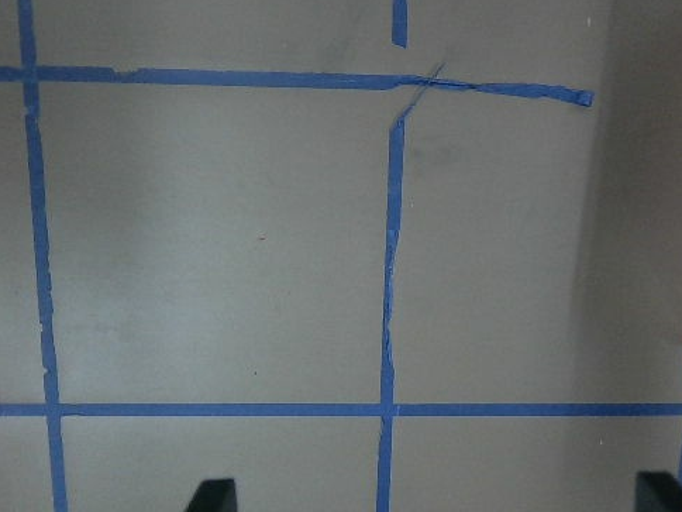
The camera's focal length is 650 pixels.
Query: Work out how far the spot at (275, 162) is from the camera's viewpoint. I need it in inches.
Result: 17.7 inches
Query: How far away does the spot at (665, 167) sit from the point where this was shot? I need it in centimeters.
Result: 44.8 centimeters
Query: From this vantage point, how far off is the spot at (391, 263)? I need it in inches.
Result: 18.2 inches
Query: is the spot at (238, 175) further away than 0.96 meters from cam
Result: No
